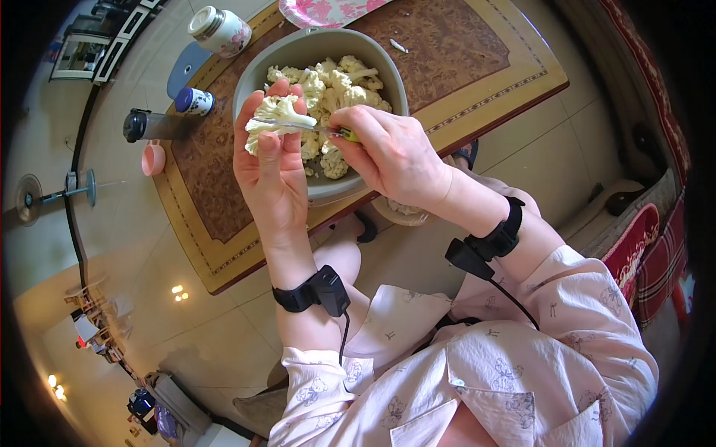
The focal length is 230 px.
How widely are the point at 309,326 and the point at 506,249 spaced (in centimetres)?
26.6

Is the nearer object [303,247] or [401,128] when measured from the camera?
[401,128]

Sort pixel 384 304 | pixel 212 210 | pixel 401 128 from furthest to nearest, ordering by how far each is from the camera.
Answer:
pixel 212 210 → pixel 384 304 → pixel 401 128

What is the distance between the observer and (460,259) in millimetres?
248

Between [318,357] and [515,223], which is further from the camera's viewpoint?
[318,357]

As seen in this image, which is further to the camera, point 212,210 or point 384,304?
point 212,210

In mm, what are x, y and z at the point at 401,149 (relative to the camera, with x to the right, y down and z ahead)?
(39, -57, 172)

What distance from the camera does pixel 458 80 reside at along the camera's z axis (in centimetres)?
32.4

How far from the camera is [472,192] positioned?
217 millimetres

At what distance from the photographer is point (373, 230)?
0.789 m

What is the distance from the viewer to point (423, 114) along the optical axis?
1.144 feet

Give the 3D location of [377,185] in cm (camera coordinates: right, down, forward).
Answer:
(2.3, -3.3, 20.6)

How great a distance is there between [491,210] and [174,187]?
693 mm

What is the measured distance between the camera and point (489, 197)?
21.8cm

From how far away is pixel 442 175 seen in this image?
214 millimetres

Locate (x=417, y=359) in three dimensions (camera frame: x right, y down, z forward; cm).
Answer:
(9.3, 19.6, 27.4)

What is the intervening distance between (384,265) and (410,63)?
64.1cm

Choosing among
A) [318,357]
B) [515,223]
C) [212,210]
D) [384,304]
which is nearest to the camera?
[515,223]

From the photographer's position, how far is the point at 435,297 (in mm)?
420

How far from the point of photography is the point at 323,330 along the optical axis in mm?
293

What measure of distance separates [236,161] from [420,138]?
0.174 meters

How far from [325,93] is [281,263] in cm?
24.3

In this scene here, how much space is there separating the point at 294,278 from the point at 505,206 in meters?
0.260
